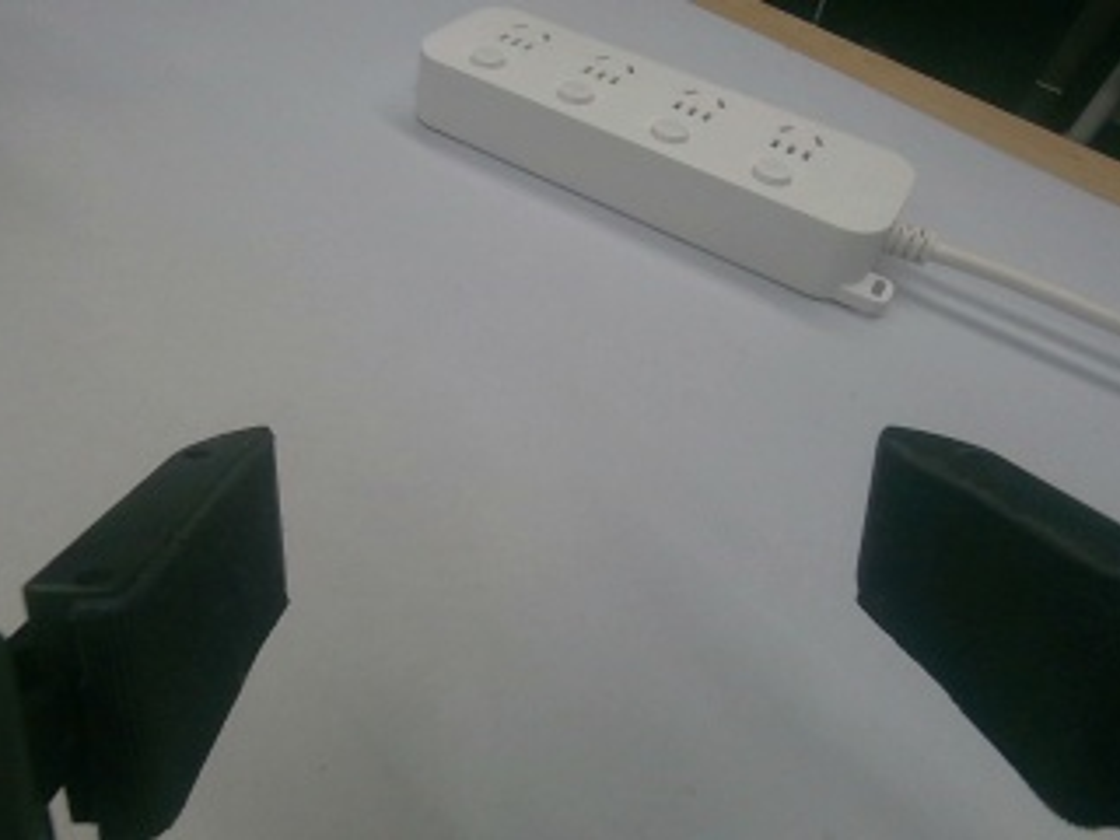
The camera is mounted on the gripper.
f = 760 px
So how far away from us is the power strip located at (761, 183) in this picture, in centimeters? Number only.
26.9
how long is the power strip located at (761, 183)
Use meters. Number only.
0.188
